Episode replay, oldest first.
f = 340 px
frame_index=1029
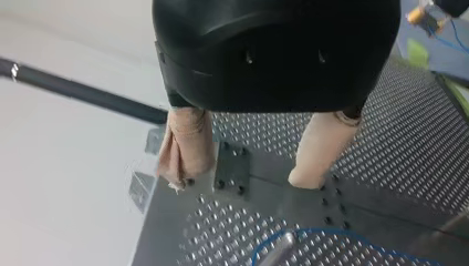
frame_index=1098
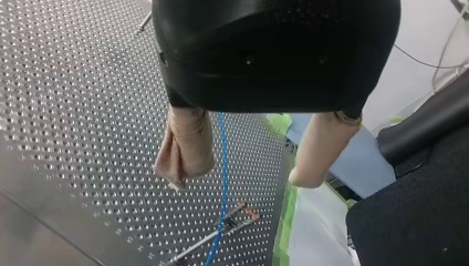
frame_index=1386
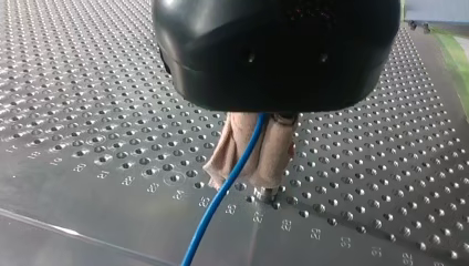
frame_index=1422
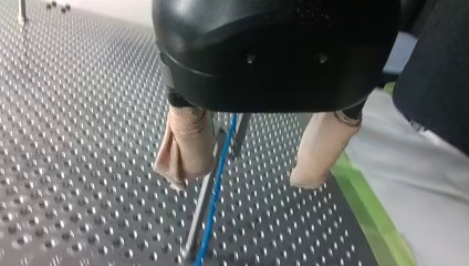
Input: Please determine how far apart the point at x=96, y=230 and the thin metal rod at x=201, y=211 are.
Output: roughly 9.4 cm
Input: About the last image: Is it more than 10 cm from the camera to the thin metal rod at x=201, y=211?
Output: Yes
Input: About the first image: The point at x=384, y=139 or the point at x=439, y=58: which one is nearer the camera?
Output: The point at x=384, y=139 sits closer.
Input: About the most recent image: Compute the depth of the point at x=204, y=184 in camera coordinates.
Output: The camera is 25.5 cm from the point at x=204, y=184.
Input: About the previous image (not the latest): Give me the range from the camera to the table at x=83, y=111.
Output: 31.7 cm or so.
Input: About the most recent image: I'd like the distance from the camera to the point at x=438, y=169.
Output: The point at x=438, y=169 sits about 59.8 cm away.
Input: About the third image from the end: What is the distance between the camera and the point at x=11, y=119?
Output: It's roughly 45.9 cm from the lens.
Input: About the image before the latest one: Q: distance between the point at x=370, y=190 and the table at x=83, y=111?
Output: Roughly 26.4 cm in a straight line.
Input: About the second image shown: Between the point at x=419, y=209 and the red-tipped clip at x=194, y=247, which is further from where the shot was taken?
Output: The point at x=419, y=209 is the farther one.
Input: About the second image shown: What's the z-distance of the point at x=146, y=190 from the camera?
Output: About 55.6 cm from the camera.
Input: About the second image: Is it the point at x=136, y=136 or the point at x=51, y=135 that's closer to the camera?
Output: The point at x=51, y=135 is in front.
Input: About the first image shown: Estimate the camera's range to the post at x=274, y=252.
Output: Its depth is about 27.8 cm.
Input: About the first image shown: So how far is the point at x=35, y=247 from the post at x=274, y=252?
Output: I get 26.3 cm.
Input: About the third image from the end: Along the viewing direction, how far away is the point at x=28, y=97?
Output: Close to 49.7 cm.
